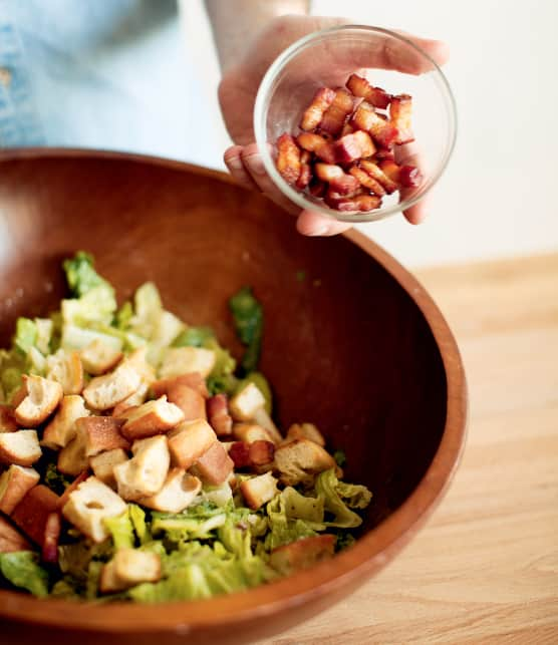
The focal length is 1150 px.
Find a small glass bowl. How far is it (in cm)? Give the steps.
Position in the image: (332, 73)
Edges: (260, 85), (455, 121)
Size in pixels = √((455 - 260)² + (121 - 85)²) = 198 px
Real size ≈ 9.3 cm
Depth = focal length × real size / size in pixels = 1150 × 9.3 / 198 = 54.0 cm
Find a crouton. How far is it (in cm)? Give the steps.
Position in the image: (144, 468)
Edges: (124, 499), (165, 436)
Size in pixels = √((165 - 124)² + (499 - 436)²) = 75 px
Real size ≈ 3.2 cm
Depth = focal length × real size / size in pixels = 1150 × 3.2 / 75 = 49.1 cm
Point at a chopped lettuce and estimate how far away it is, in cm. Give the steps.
Position in the image: (248, 326)
Edges: (243, 287), (252, 371)
Size in pixels = √((252 - 243)² + (371 - 287)²) = 84 px
Real size ≈ 4.7 cm
Depth = focal length × real size / size in pixels = 1150 × 4.7 / 84 = 64.3 cm
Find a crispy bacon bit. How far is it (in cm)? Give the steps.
Position in the image: (288, 158)
Edges: (285, 132), (291, 183)
Size in pixels = √((291 - 285)² + (183 - 132)²) = 51 px
Real size ≈ 2.3 cm
Depth = focal length × real size / size in pixels = 1150 × 2.3 / 51 = 51.9 cm
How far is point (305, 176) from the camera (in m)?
0.518
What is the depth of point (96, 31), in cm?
67.5
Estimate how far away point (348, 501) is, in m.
0.529
